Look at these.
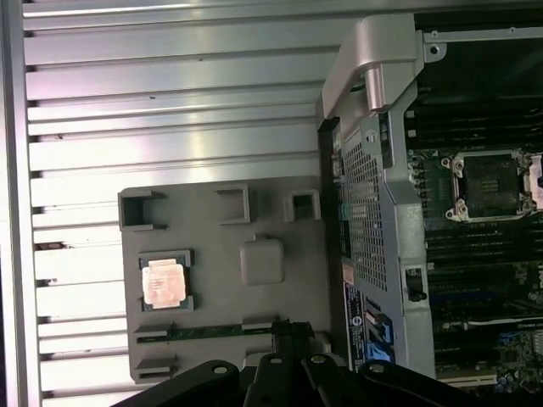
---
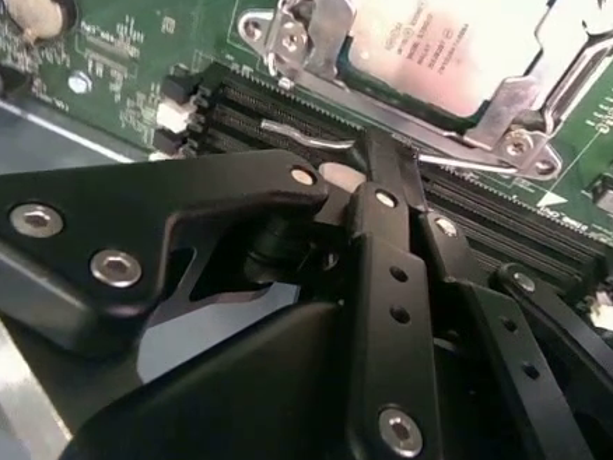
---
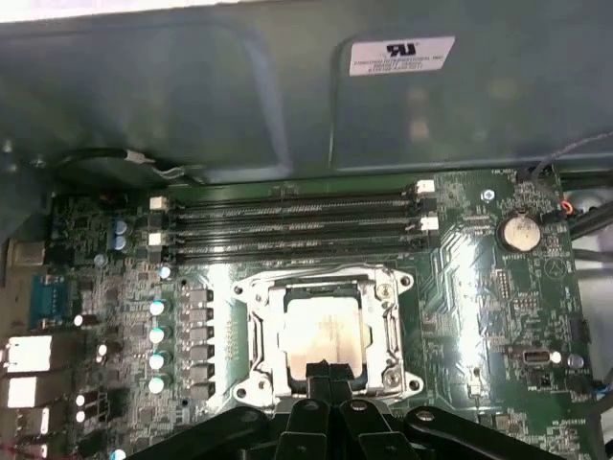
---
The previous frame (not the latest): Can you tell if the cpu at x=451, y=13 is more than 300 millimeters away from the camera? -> No
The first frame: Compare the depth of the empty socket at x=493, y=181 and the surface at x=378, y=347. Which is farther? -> It's the empty socket at x=493, y=181.
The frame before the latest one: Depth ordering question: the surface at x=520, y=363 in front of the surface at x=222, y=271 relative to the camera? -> Yes
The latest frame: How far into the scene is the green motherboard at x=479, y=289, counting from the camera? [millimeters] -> That's 214 millimeters.
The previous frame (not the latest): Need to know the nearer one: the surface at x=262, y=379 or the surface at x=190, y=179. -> The surface at x=262, y=379.
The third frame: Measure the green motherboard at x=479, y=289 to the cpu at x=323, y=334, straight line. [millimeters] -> Estimated: 92 millimeters.
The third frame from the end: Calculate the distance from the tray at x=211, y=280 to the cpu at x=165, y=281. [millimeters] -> Roughly 47 millimeters.
